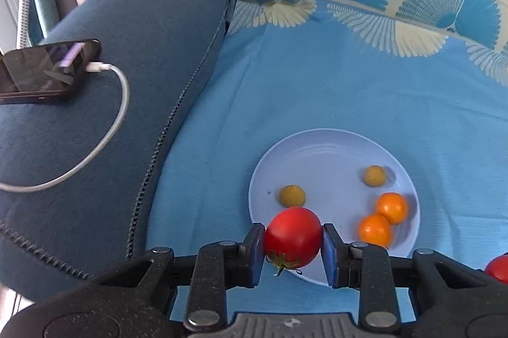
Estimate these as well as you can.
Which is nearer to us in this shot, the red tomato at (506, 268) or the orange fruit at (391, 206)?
The red tomato.
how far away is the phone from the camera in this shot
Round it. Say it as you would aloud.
Nineteen centimetres.
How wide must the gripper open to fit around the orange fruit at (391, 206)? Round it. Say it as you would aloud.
Four centimetres.
